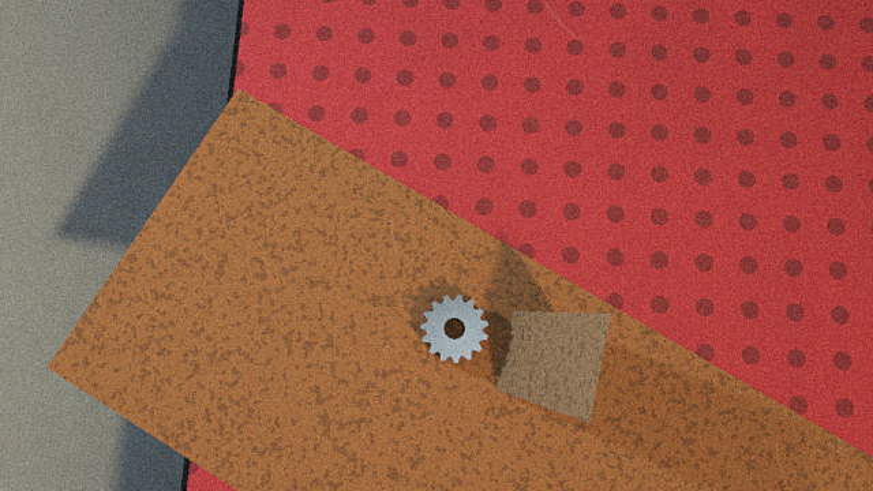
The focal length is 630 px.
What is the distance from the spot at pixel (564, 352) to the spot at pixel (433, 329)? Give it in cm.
Around 8.8 cm
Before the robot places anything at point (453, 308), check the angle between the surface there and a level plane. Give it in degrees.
Around 0 deg
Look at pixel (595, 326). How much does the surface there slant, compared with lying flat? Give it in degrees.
Around 73 deg
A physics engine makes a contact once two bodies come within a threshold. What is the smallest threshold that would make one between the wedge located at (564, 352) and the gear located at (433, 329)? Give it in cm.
Around 1.5 cm
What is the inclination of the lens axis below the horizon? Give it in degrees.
Around 81 deg
